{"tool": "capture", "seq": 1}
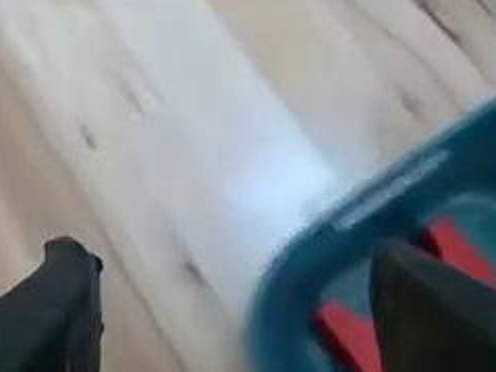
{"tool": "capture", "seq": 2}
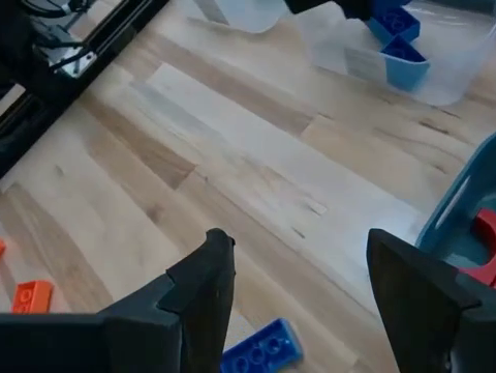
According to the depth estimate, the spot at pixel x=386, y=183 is 31.1 centimeters from the camera.
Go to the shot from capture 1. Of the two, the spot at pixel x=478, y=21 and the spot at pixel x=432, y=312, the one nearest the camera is the spot at pixel x=432, y=312.
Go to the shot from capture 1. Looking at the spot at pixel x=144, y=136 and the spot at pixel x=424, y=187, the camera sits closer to the spot at pixel x=424, y=187.
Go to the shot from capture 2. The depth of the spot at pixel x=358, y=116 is 35.2 centimeters.
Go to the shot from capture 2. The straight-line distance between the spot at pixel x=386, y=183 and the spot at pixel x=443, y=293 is 26.5 centimeters.
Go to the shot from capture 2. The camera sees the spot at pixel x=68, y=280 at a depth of 41.1 centimeters.
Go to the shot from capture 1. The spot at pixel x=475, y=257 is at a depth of 25.8 centimeters.
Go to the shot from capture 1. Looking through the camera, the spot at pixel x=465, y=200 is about 28.6 centimeters away.
